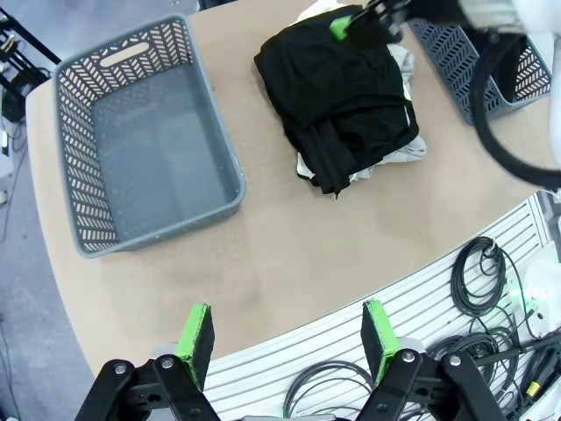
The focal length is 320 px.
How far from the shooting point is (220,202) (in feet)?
1.531

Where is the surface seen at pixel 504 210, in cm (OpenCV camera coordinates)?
(44.2, -0.3, 51.0)

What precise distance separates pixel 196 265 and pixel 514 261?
75.4 cm

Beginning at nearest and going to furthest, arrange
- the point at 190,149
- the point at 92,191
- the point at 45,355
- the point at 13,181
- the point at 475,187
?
1. the point at 92,191
2. the point at 190,149
3. the point at 475,187
4. the point at 45,355
5. the point at 13,181

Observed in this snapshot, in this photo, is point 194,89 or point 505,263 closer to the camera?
point 194,89

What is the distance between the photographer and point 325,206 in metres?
0.485

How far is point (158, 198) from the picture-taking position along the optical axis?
18.22 inches

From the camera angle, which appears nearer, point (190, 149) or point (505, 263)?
point (190, 149)

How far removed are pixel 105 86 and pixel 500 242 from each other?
35.94 inches

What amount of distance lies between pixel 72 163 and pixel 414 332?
706 mm

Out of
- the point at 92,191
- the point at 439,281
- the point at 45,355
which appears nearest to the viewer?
the point at 92,191

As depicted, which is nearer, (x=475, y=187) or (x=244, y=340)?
(x=244, y=340)

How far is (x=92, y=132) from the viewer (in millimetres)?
461

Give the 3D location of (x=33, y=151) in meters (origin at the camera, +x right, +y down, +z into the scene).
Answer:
(-0.463, -0.114, 0.461)

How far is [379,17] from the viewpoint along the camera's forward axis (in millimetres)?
239

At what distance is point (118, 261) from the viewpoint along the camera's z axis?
1.476 feet

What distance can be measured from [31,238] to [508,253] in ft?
6.328

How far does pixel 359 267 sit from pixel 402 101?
26.8 cm

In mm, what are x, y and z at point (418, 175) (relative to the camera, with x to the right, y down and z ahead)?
(238, -61, 504)

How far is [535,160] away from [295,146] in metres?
0.549

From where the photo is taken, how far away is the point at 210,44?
513 mm

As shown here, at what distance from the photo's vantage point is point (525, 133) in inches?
21.29

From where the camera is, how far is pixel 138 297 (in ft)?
1.459
